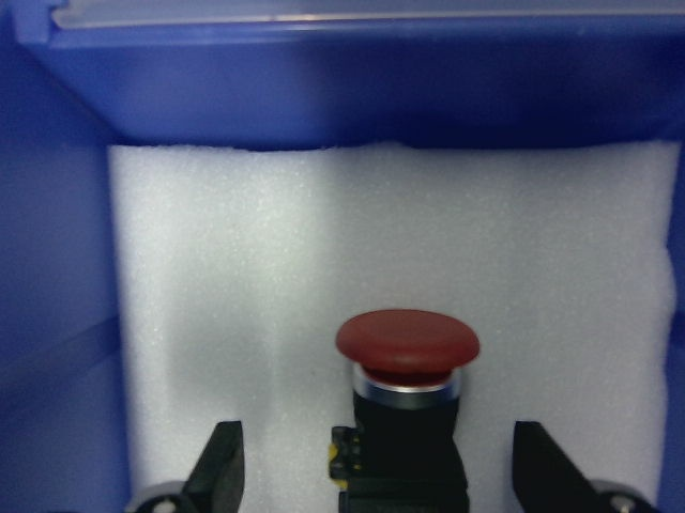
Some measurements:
How far does the camera sit from pixel (468, 115)? Give it in cm. Digits only. 14.2
Could you tell me how far apart pixel (468, 115) and pixel (67, 333) really are? Give it in cm. Digits only. 12.6
what is distance of pixel (108, 158) to the camera
Give it in cm. Digits only. 14.9
Estimate depth: pixel (67, 333). Give it in cm. Digits only. 13.3
Estimate the distance that separates pixel (474, 459) and pixel (170, 364). Give it in cm. Digits only. 10.3
What depth does the camera see pixel (658, 243) at? Give it in cm. Digits only. 15.1
